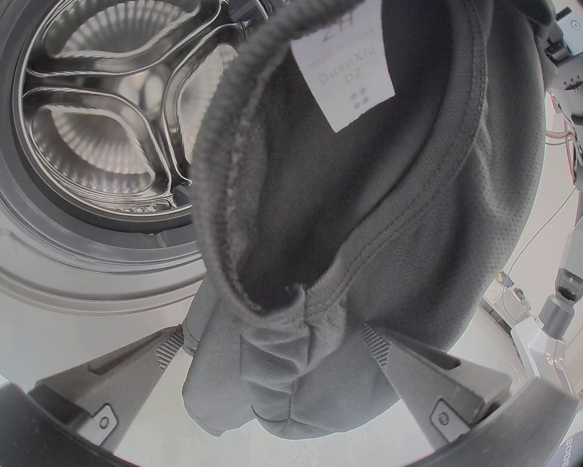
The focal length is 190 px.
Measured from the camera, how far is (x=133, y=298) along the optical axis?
0.566 ft

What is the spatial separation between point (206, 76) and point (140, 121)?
17.4 centimetres

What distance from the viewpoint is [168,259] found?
0.183 metres

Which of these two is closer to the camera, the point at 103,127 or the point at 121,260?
the point at 121,260

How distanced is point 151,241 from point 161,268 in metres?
0.033

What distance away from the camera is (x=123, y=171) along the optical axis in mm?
309

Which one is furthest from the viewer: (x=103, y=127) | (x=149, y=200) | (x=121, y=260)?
(x=149, y=200)

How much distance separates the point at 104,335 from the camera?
0.515ft

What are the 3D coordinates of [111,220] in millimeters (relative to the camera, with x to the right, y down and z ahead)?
(-201, -15, 159)

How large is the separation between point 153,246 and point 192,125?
13.15 inches

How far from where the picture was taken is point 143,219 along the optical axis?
0.196 m

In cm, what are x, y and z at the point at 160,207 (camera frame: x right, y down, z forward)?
(-31.5, -6.3, 39.5)

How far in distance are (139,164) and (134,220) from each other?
0.789 ft

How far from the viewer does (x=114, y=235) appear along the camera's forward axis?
0.491ft

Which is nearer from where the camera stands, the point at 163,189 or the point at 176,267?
the point at 176,267

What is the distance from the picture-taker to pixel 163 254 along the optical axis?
177mm

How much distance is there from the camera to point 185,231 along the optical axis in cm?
21.6

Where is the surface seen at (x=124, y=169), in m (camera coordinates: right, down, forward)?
(-0.357, -0.140, 0.310)

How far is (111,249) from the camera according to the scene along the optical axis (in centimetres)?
13.1

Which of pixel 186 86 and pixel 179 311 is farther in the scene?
pixel 186 86

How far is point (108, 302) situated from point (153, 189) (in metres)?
0.332

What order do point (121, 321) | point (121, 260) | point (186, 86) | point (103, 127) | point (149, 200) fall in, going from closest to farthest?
point (121, 260) < point (121, 321) < point (103, 127) < point (186, 86) < point (149, 200)

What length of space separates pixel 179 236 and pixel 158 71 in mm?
318
